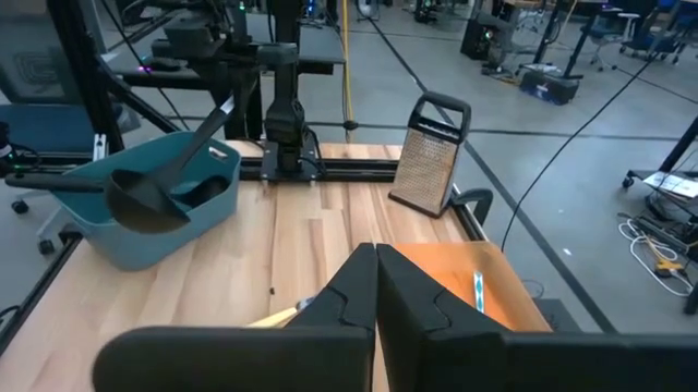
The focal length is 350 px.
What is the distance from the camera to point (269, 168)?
2.660 feet

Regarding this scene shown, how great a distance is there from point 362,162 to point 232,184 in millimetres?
342

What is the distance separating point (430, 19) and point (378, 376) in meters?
7.22

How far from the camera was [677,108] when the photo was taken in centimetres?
413.9

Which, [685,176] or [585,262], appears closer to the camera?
[585,262]

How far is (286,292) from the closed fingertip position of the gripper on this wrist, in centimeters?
49.3

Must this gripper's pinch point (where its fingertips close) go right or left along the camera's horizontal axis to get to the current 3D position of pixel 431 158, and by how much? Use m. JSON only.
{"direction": "right", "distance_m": 0.163}

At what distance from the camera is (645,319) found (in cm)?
167.8

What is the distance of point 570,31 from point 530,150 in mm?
3920

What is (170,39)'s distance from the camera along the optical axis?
1.264 feet

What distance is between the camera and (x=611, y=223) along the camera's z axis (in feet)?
7.45

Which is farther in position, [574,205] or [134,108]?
[574,205]

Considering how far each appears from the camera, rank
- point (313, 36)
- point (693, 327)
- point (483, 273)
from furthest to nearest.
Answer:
point (693, 327), point (313, 36), point (483, 273)

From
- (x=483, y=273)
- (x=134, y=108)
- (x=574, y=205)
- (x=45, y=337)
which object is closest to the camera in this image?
(x=45, y=337)

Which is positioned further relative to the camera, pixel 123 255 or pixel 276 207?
pixel 276 207

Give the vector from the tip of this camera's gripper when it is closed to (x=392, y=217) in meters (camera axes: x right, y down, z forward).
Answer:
(0.088, 0.021, 0.641)

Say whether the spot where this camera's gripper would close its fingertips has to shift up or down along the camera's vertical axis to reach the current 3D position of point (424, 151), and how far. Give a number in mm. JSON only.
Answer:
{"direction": "up", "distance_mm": 114}

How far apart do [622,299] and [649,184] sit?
1.14 m

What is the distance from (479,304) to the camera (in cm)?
57.7

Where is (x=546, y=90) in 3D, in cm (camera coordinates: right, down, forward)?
(230.2, -123.3, 400.6)

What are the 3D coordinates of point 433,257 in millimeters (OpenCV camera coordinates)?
(152, 102, 611)

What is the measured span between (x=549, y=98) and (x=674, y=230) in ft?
7.49

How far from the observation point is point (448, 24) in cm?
653.0

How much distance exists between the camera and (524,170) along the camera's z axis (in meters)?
2.73

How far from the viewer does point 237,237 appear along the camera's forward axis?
0.66 metres

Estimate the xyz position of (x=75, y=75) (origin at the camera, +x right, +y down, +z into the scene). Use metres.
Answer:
(-0.480, -0.219, 0.622)

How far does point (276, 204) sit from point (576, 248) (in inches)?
78.83
